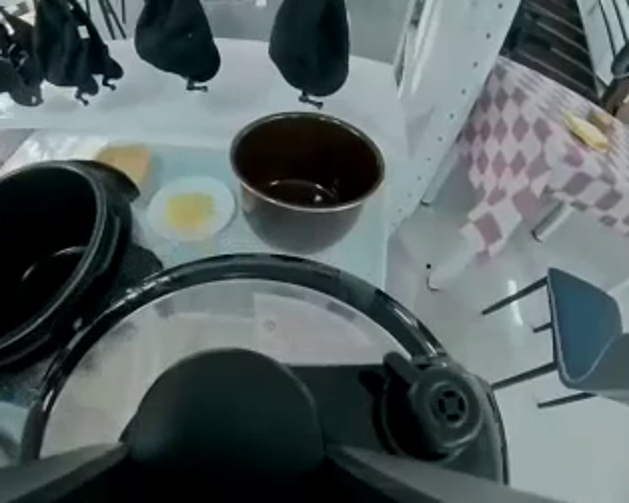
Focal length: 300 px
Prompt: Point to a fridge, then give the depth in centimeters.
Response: not in this picture

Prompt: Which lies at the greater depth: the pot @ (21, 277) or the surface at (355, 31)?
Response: surface at (355, 31)

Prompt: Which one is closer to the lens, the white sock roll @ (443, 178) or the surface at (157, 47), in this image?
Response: white sock roll not visible

